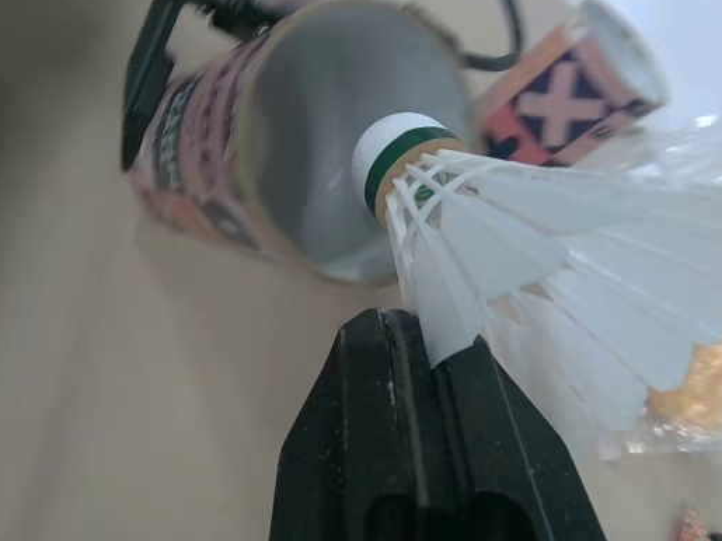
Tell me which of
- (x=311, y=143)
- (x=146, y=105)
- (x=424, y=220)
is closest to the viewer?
(x=424, y=220)

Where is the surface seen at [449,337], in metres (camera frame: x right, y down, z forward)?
(0.012, 0.009, 0.074)

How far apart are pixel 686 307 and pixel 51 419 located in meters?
0.187

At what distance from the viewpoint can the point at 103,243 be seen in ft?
0.710

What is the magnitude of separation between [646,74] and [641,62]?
11 millimetres

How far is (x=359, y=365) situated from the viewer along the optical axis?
6.9cm

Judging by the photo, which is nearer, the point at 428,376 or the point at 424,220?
the point at 428,376

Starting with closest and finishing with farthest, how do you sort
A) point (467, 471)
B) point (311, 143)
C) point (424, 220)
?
point (467, 471) < point (424, 220) < point (311, 143)

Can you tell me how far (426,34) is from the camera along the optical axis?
0.129 meters

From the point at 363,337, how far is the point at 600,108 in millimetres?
247

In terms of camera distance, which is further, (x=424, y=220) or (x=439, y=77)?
(x=439, y=77)

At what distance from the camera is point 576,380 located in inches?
3.96

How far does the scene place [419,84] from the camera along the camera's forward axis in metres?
0.127

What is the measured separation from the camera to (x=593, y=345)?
3.85 inches

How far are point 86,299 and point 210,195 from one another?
0.318 ft

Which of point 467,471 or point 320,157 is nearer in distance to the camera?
point 467,471

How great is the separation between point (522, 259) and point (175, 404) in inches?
6.45

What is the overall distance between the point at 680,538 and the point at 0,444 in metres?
0.427

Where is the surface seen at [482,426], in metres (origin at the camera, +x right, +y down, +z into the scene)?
(0.014, 0.018, 0.061)

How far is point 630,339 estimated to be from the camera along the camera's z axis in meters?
0.096

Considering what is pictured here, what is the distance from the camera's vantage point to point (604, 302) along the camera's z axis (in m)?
0.096

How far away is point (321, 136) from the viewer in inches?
4.79

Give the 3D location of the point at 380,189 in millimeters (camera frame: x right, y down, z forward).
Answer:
(4, -16, 112)
